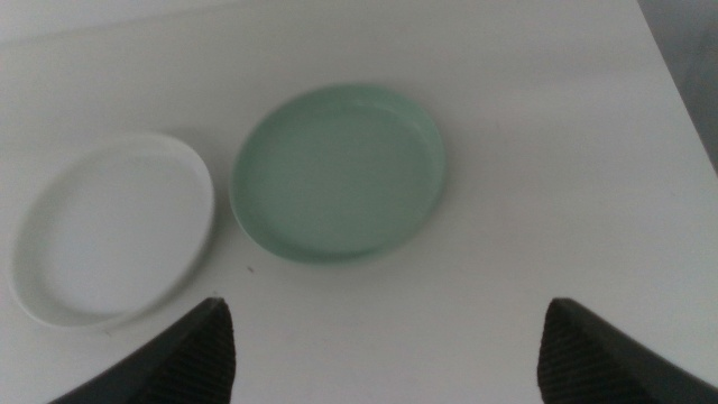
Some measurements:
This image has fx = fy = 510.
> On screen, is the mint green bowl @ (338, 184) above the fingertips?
yes
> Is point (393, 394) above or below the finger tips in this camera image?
below
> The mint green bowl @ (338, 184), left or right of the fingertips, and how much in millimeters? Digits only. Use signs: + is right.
-24
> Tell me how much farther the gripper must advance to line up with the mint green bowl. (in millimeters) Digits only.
310
